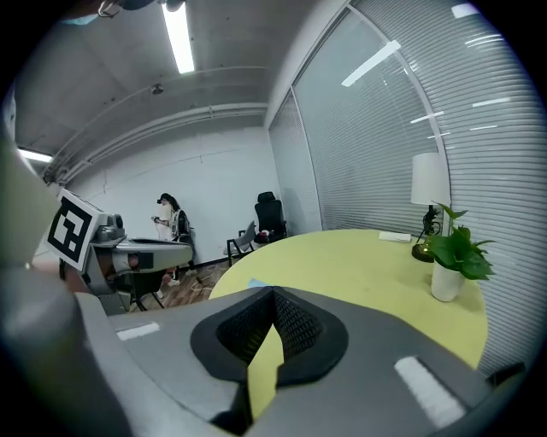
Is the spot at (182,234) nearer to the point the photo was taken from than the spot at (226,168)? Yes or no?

yes

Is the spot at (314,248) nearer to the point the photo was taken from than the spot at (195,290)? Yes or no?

yes

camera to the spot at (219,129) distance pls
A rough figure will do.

2.2 metres

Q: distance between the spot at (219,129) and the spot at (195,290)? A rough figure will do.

2.9 metres

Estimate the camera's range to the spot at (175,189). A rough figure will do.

2.1 metres

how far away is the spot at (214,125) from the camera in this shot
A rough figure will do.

2.1 metres

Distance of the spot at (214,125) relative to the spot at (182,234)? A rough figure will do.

2.2 metres

